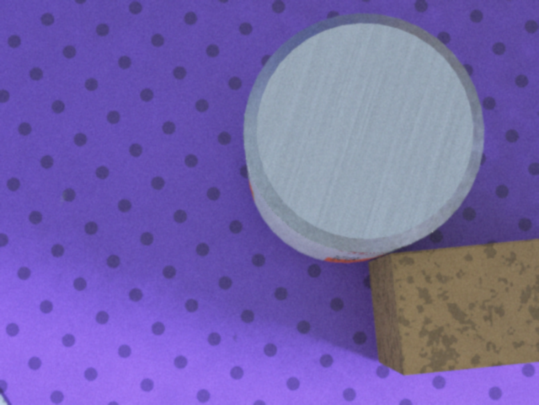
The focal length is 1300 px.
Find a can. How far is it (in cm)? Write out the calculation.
Pixel: (361, 137)
Opposite edges: (348, 14), (379, 255)
Apparent size = sqrt((379 - 348)**2 + (255 - 14)**2) = 243 px
True size ~ 7.5 cm
Distance from the camera = focal length * true size / apparent size = 1300 * 7.5 / 243 = 40.1 cm
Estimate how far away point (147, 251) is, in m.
0.503
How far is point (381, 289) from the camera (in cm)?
45.8
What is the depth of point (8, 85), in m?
0.508
